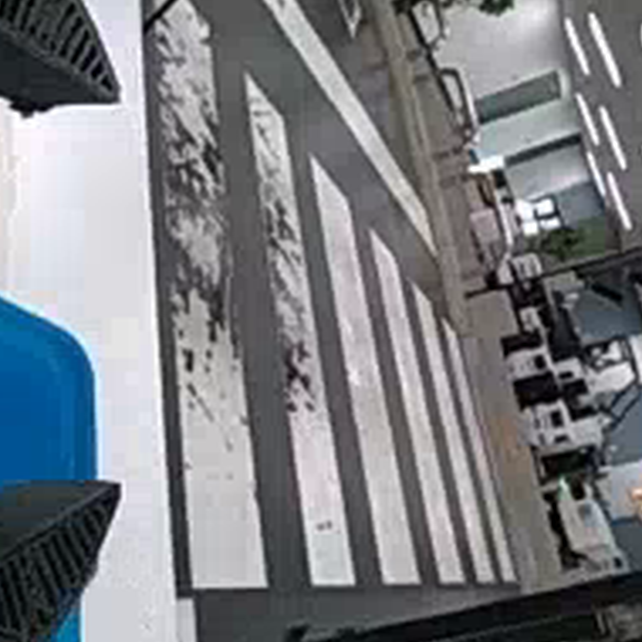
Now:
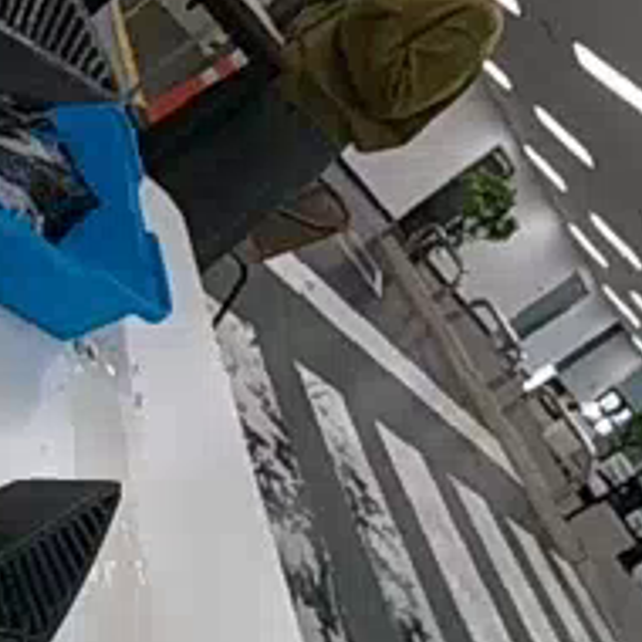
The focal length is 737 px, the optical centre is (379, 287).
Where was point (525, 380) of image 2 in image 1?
[471, 162]
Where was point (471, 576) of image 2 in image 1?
[362, 318]
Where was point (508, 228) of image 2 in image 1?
[504, 3]
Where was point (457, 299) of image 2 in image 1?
[430, 61]
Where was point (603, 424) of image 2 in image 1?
[530, 225]
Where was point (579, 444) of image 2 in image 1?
[500, 235]
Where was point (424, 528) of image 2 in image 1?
[330, 264]
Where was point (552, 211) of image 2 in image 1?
out of view
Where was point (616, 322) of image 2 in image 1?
[577, 133]
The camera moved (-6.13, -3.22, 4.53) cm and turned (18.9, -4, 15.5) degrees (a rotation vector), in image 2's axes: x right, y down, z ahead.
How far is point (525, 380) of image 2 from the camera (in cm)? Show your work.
In image 1: (471, 162)
Lens distortion: small
Without the rotation = (471, 162) rotated by (-18.9, 4, -15.5) degrees = (519, 377)
Disparity in x = 519 - 525 = -6 px, too small to triangulate
Estimated depth: about 613.9 cm
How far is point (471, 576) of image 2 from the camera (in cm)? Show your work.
In image 1: (362, 318)
Lens distortion: small
Without the rotation = (362, 318) rotated by (-18.9, 4, -15.5) degrees = (458, 568)
Disparity in x = 458 - 471 = -13 px
Pixels from centre = 458 - 379 = 79 px
Depth = (focal length * move right - pixels from centre * move ahead) / disparity = (737 * (-6.13) - 79 * 4.53) / (-13) = (-4517.81 - 357.87) / (-13) = -4875.68 / (-13) = 375.1 cm
